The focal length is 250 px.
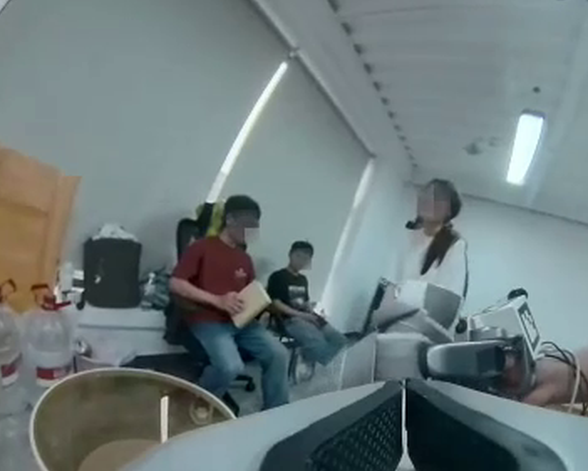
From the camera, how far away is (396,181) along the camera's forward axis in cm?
361.9

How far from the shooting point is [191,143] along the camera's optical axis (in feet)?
6.199

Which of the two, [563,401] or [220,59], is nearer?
[563,401]

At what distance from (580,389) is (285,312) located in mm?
2087

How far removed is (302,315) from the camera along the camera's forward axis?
213.2 centimetres

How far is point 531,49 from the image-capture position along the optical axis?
3.558ft

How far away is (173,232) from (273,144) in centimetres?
113.4

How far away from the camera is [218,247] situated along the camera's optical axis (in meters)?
1.702

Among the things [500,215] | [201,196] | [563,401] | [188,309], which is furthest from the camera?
[500,215]

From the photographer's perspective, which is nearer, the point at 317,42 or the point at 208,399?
the point at 208,399

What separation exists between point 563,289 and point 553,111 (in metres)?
2.468

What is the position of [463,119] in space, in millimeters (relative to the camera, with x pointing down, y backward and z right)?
(-1371, -2259, 1764)

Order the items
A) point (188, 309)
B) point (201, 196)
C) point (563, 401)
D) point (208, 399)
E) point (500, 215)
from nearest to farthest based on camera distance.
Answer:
point (563, 401) → point (208, 399) → point (188, 309) → point (201, 196) → point (500, 215)

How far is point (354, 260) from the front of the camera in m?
3.303

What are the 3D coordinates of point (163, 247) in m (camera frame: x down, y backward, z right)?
(0.072, -1.893, -0.950)

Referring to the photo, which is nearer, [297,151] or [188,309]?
[188,309]

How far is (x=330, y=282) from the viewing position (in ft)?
10.756

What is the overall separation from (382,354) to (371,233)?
11.275 ft

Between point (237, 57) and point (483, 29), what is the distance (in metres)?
1.886

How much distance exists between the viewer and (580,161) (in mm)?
1540

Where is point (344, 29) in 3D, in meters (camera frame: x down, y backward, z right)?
(-1.914, -2.012, 0.305)

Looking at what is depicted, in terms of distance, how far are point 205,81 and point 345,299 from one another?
283.9 centimetres

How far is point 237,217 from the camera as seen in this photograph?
1713 mm
